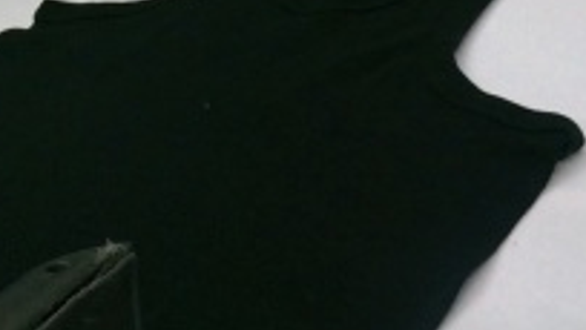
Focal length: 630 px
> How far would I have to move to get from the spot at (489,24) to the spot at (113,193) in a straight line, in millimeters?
They're about 207 millimeters apart.
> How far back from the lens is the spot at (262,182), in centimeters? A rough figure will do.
Approximately 27 centimeters.
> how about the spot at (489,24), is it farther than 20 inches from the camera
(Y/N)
N
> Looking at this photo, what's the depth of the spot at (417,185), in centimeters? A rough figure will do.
Estimated at 24 centimeters.
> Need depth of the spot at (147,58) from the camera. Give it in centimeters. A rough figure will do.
Looks like 39 centimeters.
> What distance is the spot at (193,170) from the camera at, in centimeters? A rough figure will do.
It's roughly 29 centimeters from the lens.
